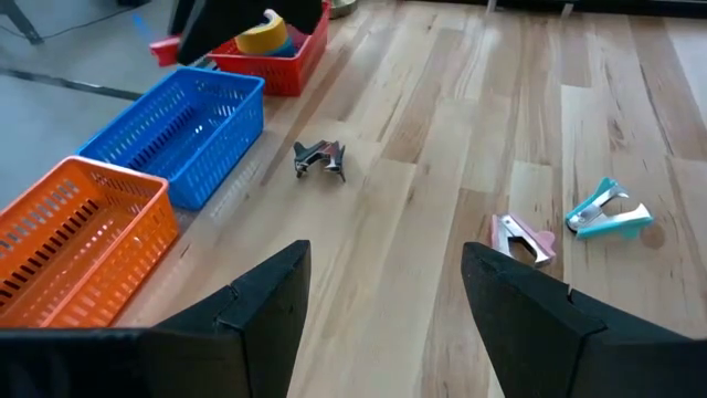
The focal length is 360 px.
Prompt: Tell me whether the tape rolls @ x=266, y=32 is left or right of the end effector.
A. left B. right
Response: A.

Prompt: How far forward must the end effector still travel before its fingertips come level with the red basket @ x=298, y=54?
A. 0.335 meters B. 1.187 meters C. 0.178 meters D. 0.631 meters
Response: A.

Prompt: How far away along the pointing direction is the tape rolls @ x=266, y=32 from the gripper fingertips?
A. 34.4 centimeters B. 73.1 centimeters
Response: A.

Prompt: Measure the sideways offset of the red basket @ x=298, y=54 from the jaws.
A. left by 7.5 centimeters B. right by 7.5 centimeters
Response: A.

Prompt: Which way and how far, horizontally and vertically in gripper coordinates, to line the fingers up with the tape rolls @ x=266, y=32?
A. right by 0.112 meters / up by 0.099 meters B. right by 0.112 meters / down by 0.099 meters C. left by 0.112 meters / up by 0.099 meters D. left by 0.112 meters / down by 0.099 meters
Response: C.

